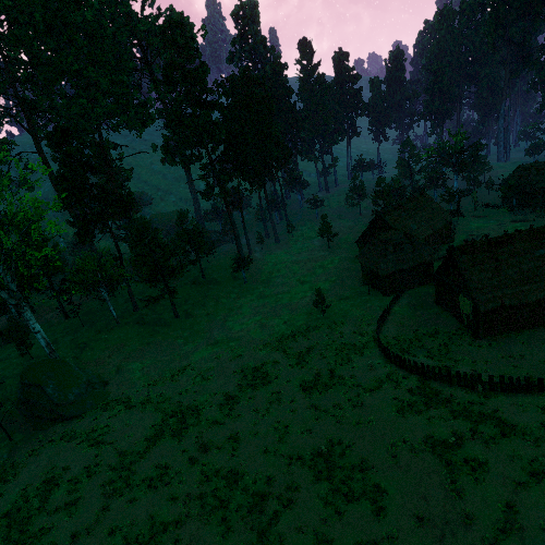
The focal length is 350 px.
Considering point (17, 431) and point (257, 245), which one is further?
point (257, 245)

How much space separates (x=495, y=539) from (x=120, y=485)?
72.3 ft

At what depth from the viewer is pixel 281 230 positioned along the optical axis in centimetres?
7748

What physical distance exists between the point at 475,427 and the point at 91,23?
65583mm

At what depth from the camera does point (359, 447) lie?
860 inches

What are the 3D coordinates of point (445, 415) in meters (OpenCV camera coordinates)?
(10.65, 8.93, 21.20)

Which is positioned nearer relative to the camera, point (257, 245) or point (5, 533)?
point (5, 533)

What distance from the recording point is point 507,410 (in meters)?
20.8

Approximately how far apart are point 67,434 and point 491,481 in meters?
31.8

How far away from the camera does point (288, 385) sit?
3011cm

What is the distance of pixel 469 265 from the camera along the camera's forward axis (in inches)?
1280

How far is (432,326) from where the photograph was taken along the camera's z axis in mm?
35786

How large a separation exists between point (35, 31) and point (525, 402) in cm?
7184

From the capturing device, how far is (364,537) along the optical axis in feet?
54.8

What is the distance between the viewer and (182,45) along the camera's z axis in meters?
51.0

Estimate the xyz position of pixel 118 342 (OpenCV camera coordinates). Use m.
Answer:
(-19.00, 8.78, 41.92)

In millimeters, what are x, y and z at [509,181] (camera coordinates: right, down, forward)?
(38968, -14680, 59609)

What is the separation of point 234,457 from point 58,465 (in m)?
14.4

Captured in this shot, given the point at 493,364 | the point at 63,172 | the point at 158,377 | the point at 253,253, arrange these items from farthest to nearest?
the point at 253,253, the point at 63,172, the point at 158,377, the point at 493,364

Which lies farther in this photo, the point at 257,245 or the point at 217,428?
the point at 257,245

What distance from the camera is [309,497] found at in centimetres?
1937

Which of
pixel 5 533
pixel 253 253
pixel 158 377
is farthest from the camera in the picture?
pixel 253 253

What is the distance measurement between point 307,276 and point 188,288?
736 inches
